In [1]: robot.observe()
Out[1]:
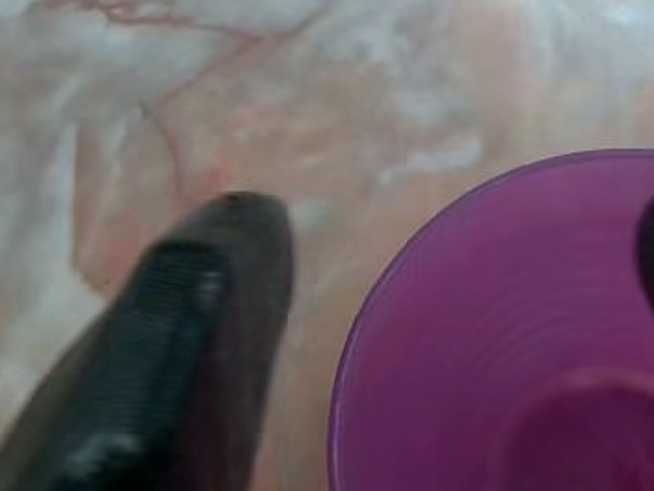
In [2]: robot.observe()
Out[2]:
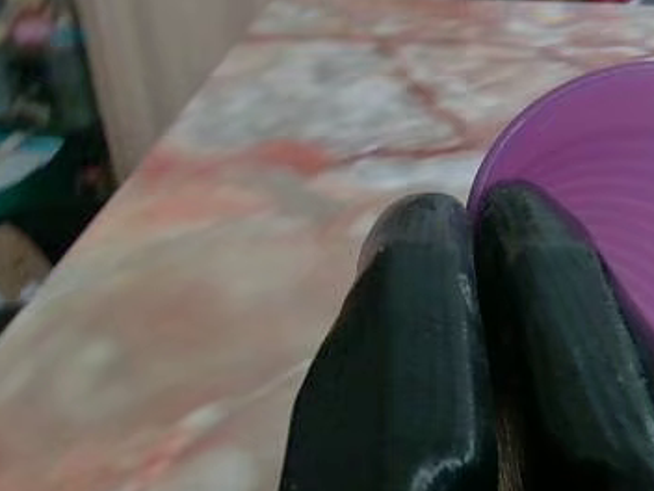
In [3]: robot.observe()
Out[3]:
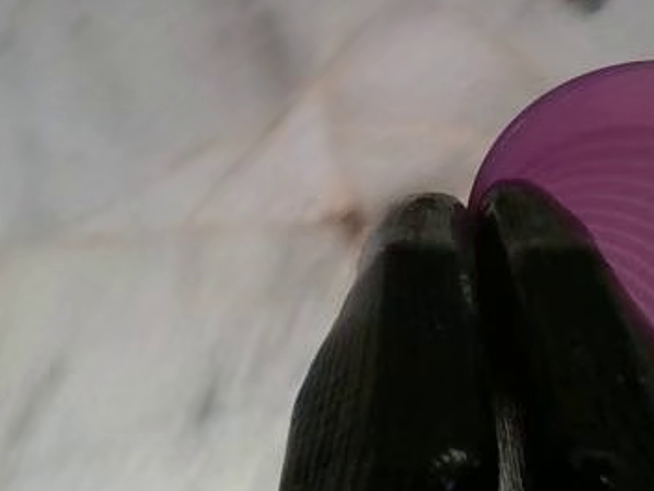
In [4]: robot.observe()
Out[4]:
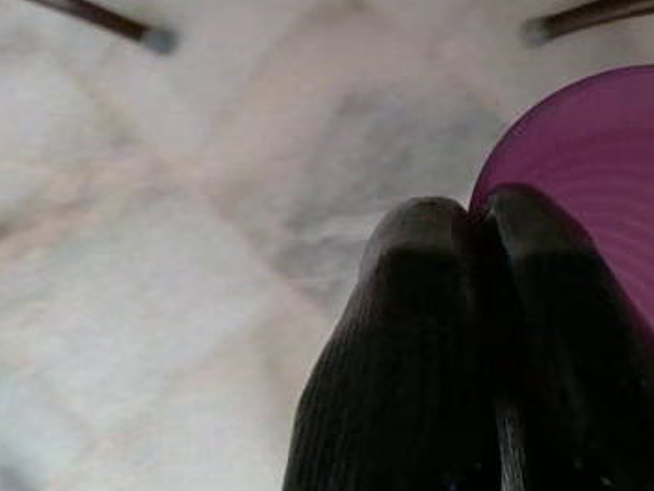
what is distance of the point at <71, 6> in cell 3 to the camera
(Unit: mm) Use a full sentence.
By my estimate, the point at <71, 6> in cell 3 is 827 millimetres from the camera.
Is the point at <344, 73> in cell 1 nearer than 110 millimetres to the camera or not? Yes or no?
No.
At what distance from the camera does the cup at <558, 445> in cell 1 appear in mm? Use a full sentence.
The cup at <558, 445> in cell 1 sits 161 millimetres from the camera.
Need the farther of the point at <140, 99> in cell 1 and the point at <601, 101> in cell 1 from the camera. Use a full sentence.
Between the point at <140, 99> in cell 1 and the point at <601, 101> in cell 1, the more distant from the lens is the point at <140, 99> in cell 1.
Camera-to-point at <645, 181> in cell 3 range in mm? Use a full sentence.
The distance from the camera to the point at <645, 181> in cell 3 is 127 millimetres.
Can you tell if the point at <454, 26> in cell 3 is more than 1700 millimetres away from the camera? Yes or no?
No.
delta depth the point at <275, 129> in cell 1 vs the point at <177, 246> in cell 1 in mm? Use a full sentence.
The range offset of the point at <275, 129> in cell 1 beyond the point at <177, 246> in cell 1 is 146 millimetres.
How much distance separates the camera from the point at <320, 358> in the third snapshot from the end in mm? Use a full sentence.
In camera coordinates, the point at <320, 358> in the third snapshot from the end has a depth of 71 millimetres.
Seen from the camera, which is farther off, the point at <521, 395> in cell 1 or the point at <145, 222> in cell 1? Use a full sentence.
Of the point at <521, 395> in cell 1 and the point at <145, 222> in cell 1, the camera is farther from the point at <145, 222> in cell 1.
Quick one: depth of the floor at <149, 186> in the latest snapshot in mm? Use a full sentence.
Seen from the camera, the floor at <149, 186> in the latest snapshot lies at a depth of 777 millimetres.
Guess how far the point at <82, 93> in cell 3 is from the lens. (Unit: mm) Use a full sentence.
Along the camera's viewing axis, the point at <82, 93> in cell 3 is 814 millimetres out.
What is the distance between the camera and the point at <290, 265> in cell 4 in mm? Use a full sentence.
From the lens, the point at <290, 265> in cell 4 is about 726 millimetres away.
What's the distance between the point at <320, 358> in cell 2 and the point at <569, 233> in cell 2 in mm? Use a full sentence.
A string stretched from the point at <320, 358> in cell 2 to the point at <569, 233> in cell 2 would measure 28 millimetres.
